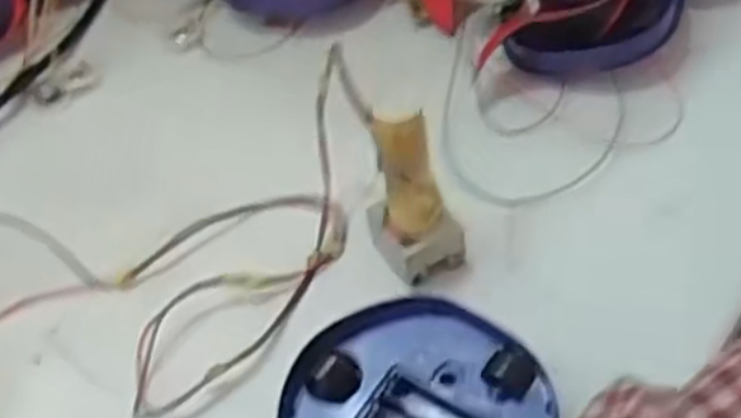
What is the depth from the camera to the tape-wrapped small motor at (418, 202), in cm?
44.5
